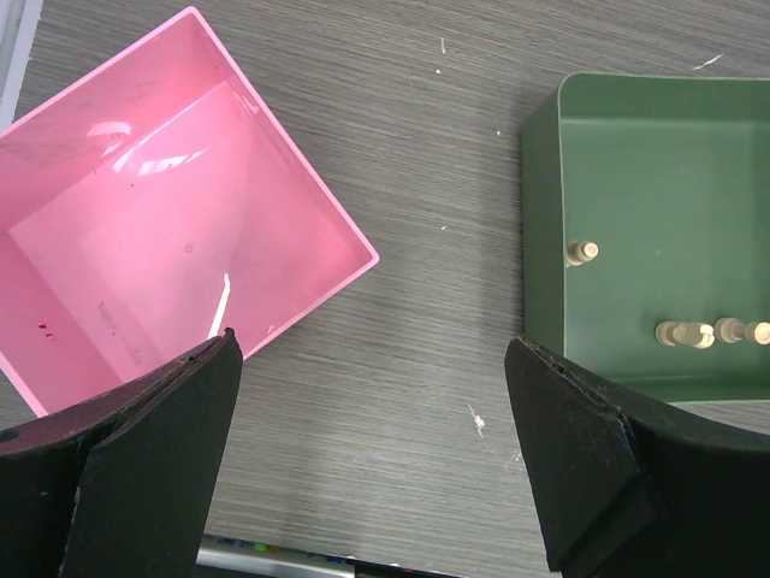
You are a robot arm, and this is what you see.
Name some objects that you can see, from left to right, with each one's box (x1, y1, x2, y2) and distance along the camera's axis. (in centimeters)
- pink plastic bin: [0, 8, 378, 415]; 28.3 cm
- green plastic bin: [522, 73, 770, 402]; 31.4 cm

